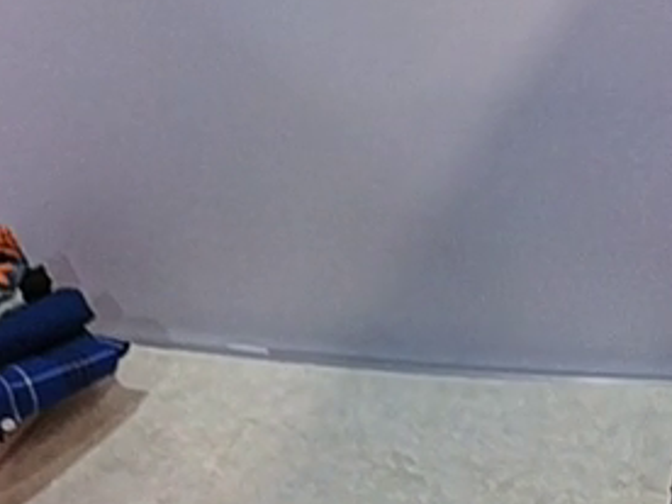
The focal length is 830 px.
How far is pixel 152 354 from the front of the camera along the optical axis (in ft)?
3.02

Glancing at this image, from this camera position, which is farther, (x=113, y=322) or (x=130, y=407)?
(x=113, y=322)

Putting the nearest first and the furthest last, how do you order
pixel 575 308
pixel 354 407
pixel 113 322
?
1. pixel 575 308
2. pixel 354 407
3. pixel 113 322

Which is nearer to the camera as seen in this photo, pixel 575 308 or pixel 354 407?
pixel 575 308

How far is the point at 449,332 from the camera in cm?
78.8

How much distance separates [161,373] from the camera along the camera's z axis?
0.89 metres

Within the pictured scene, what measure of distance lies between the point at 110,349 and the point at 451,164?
0.38 metres

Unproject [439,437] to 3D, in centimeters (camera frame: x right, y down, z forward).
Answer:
(9.0, 16.5, 72.2)

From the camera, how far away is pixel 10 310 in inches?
30.95

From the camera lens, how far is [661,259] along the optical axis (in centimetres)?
65.6

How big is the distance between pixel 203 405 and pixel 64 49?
0.38 metres

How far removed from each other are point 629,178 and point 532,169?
8.0 centimetres

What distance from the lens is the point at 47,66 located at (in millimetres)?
800

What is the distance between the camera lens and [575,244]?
68.1 cm

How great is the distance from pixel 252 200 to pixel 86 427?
0.30 metres

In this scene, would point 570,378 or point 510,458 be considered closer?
point 510,458

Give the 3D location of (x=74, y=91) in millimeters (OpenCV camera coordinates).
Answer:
(-266, -158, 802)

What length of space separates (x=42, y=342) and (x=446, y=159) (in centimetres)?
42.6

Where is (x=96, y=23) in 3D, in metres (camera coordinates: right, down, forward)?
(-0.229, -0.212, 0.744)

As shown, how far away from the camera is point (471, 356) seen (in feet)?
2.60

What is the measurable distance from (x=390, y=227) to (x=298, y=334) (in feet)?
0.61

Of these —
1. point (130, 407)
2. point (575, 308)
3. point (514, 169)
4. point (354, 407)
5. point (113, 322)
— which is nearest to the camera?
point (514, 169)

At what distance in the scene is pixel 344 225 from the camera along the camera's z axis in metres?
0.76
